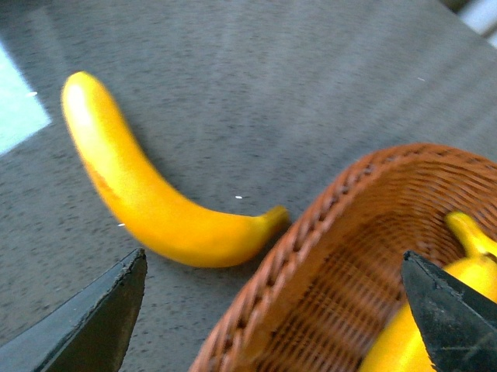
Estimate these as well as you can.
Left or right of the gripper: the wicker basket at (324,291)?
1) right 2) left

1)

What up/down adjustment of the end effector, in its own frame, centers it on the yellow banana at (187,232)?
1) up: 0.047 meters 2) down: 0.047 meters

2)

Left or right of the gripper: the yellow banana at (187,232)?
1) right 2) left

2)

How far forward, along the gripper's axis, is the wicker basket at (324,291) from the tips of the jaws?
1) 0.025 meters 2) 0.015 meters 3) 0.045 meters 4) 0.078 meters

4)

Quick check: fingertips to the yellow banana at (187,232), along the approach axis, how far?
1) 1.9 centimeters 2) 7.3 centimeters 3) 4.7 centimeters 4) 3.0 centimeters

2)

